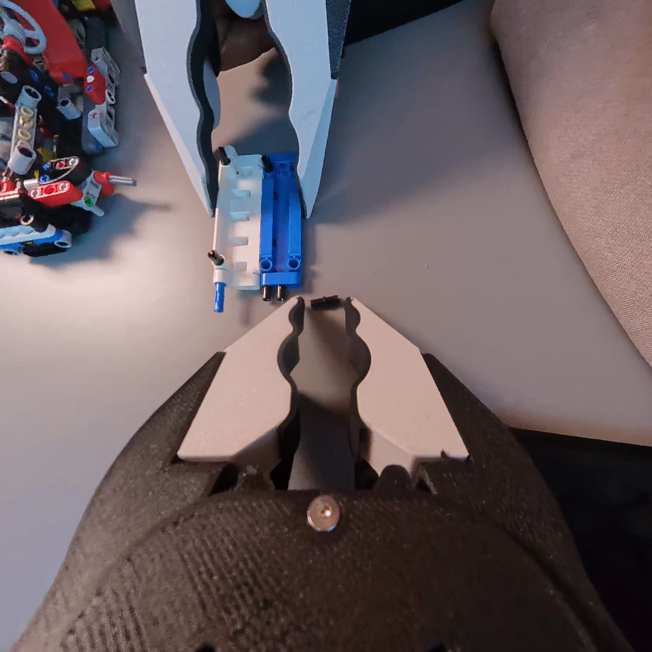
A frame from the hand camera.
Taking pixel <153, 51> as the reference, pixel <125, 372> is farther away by 3.6 cm.
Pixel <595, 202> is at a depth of 14.3 cm.
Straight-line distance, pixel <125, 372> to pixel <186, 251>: 7.9 cm.
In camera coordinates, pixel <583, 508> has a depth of 11.1 cm.
